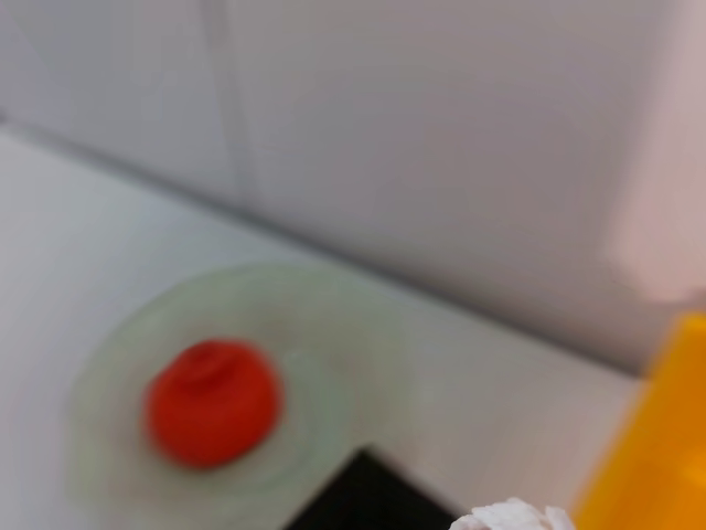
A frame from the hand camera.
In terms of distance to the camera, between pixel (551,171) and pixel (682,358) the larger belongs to pixel (551,171).
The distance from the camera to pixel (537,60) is 38.9 cm.
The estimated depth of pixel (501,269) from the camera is 50.3 cm.
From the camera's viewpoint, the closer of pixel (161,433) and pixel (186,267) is pixel (161,433).
